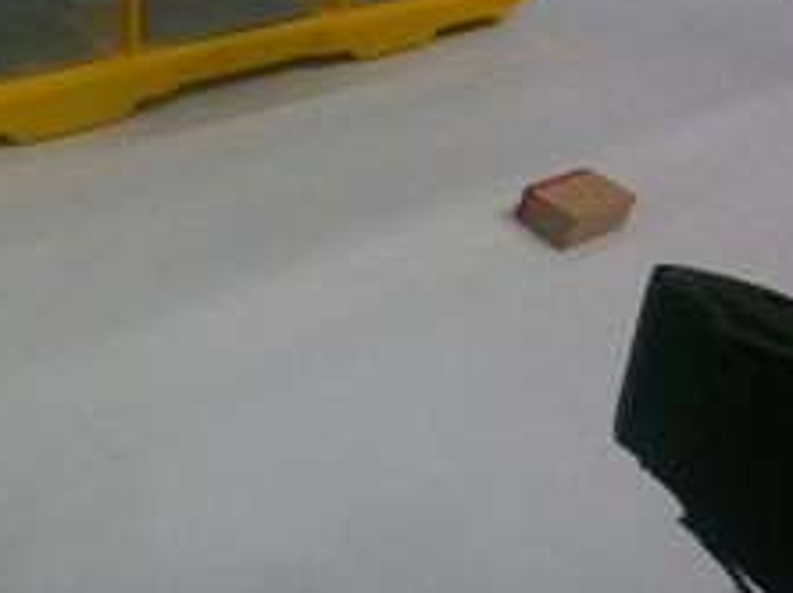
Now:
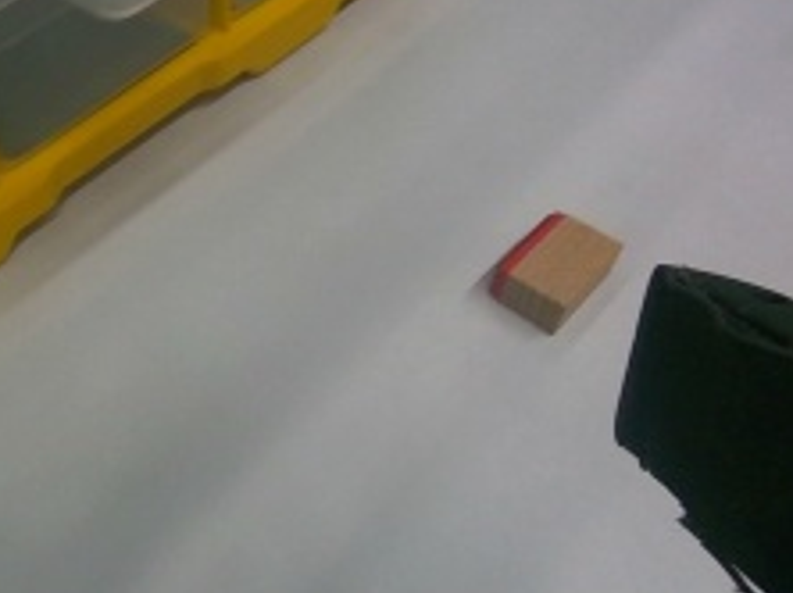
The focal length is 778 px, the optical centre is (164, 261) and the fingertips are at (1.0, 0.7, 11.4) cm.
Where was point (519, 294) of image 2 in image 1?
[540, 212]
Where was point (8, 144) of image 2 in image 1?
[152, 31]
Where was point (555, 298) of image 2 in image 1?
[570, 212]
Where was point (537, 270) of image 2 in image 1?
[559, 194]
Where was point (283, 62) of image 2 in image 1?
[381, 58]
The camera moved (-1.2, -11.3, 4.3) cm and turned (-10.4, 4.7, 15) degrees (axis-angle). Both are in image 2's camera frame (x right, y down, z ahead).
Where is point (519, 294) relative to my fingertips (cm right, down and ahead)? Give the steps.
Match in image 1: (540, 212)
Lens distortion: small
Without the rotation = (540, 212) rotated by (10.4, -4.7, -15) degrees = (434, -16)
Shift in y = -16 - 294 = -310 px
Pixels from centre = -16 - 261 = -277 px
Depth = (focal length · move down - pixels from centre · move ahead) / shift = (778 · (-11.3) - (-277) · 4.3) / (-310) = (-8791.4 - (-1191.1)) / (-310) = -7600.3 / (-310) = 24.5 cm
Right of the camera = (x - centre x) · depth / focal length = (519 - 164) · 24.5 / 778 = 11.2 cm
Down from the camera = (y - centre y) · depth / focal length = (294 - 261) · 24.5 / 778 = 1.0 cm
From the fingertips = (right, down, depth) - fingertips = (11.2, 1.0, 24.5) - (1.0, 0.7, 11.4) = (10.2, 0.3, 13.1) cm
If I closed now, would that point be between the fingertips? no
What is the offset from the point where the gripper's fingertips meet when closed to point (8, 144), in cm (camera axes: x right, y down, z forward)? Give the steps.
Match in image 1: (152, 31)
Lens distortion: small
Without the rotation = (152, 31) rotated by (10.4, -4.7, -15) degrees = (2, -113)
Shift in y = -113 - 144 = -257 px
Pixels from centre = -113 - 261 = -374 px
Depth = (focal length · move down - pixels from centre · move ahead) / shift = (778 · (-11.3) - (-374) · 4.3) / (-257) = (-8791.4 - (-1608.2)) / (-257) = -7183.2 / (-257) = 28.0 cm
Right of the camera = (x - centre x) · depth / focal length = (8 - 164) · 28.0 / 778 = -5.6 cm
Down from the camera = (y - centre y) · depth / focal length = (144 - 261) · 28.0 / 778 = -4.2 cm
From the fingertips = (right, down, depth) - fingertips = (-5.6, -4.2, 28.0) - (1.0, 0.7, 11.4) = (-6.6, -4.9, 16.6) cm
If I closed now, would that point be between the fingertips? no
